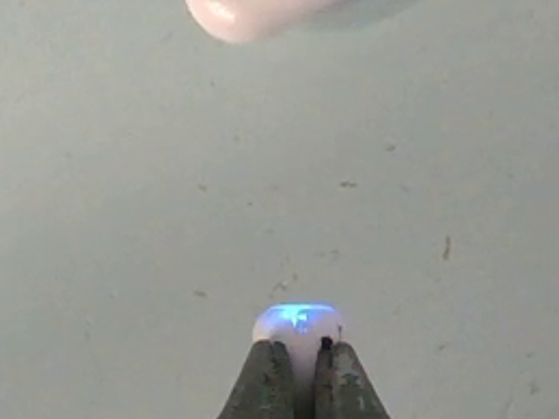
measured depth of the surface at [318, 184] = 12 in
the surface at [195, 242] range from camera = 12 in
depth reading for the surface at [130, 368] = 13 in
